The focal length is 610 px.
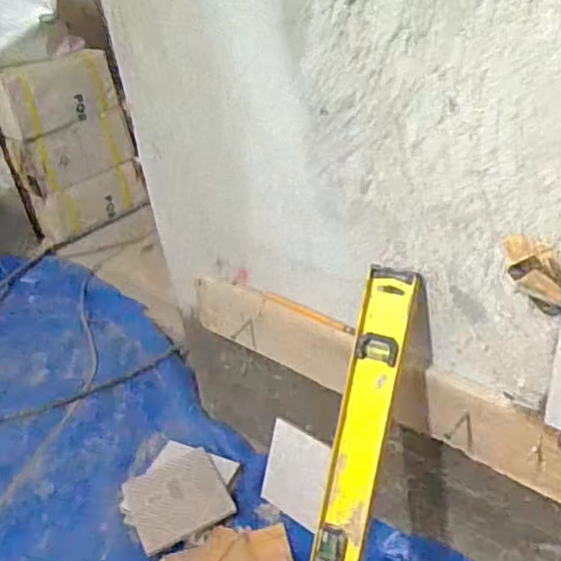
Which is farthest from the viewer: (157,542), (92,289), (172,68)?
(92,289)

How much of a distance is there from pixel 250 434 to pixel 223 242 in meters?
0.394

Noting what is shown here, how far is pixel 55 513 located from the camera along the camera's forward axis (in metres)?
1.058

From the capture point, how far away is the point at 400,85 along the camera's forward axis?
55.1 centimetres

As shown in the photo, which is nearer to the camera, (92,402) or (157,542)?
(157,542)

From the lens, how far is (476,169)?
541 mm

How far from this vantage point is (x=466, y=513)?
0.794 meters

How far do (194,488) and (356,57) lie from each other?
765 mm

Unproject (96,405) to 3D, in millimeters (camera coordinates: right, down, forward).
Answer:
(-378, 257, 1270)

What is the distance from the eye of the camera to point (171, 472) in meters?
1.088

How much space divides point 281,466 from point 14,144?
1163 mm

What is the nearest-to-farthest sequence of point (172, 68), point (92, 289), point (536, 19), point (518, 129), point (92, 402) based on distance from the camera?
point (536, 19) < point (518, 129) < point (172, 68) < point (92, 402) < point (92, 289)

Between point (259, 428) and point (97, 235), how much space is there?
38.48 inches

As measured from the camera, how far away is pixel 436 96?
533 mm

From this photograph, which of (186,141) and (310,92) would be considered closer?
(310,92)

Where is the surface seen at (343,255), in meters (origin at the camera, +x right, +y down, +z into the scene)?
(0.073, -0.029, 0.707)

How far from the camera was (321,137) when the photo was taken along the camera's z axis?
0.645 m

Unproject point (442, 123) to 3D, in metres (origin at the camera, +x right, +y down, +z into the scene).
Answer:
(0.144, -0.140, 0.542)

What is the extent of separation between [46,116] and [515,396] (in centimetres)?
146.3

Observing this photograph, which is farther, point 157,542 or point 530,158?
point 157,542

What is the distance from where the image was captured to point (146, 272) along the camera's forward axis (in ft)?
4.941

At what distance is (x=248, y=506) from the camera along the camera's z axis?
100.7cm

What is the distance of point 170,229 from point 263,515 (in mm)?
482
